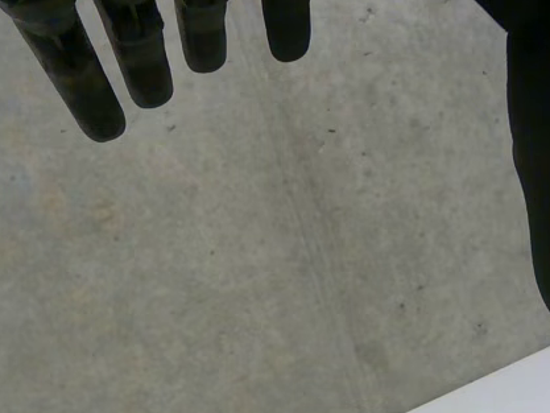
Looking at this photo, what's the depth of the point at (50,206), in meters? 0.659 meters.
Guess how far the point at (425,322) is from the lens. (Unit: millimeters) 751 millimeters.
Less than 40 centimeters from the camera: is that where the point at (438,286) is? Nope.
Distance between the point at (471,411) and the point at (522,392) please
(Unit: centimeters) 8.1 centimeters.
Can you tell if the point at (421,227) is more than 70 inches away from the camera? Nope.
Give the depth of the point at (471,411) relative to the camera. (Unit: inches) 27.3 inches.
